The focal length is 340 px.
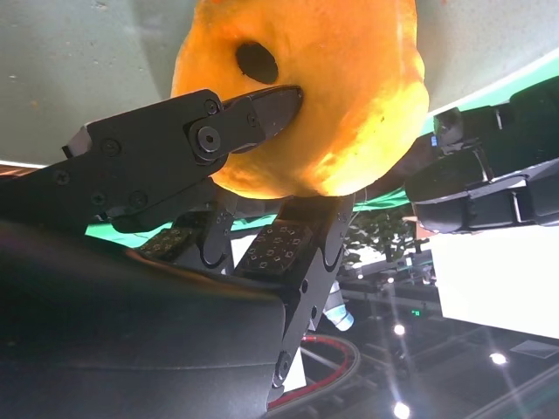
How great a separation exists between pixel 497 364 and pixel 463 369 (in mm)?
390

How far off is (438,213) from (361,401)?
4.939 meters

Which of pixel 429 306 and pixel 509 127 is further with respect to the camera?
pixel 429 306

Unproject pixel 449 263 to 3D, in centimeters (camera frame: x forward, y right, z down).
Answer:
(261.0, 128.2, 42.1)

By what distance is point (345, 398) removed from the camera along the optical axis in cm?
455.2

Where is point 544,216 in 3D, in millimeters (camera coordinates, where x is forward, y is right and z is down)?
(212, 165, 5)

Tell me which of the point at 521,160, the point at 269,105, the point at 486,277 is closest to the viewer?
the point at 269,105

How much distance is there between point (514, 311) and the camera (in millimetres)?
2211

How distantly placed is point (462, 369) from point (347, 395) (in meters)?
1.521

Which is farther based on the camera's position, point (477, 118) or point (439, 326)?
point (439, 326)

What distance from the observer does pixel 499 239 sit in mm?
2222

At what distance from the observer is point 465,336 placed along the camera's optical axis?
4617 millimetres

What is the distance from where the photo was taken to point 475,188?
0.211 metres

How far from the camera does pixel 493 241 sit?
226.1 cm

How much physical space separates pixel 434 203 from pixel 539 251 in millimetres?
2305

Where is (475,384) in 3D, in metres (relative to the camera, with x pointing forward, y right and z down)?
(3.887, 2.225, 2.037)

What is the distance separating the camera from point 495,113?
221mm

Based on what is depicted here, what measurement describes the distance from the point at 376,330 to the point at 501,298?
10.175 ft

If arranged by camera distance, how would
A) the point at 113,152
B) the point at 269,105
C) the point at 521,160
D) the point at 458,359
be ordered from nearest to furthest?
1. the point at 113,152
2. the point at 269,105
3. the point at 521,160
4. the point at 458,359

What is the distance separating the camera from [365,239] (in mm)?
4605

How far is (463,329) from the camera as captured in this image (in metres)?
4.660

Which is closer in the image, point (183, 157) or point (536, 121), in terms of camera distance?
point (183, 157)
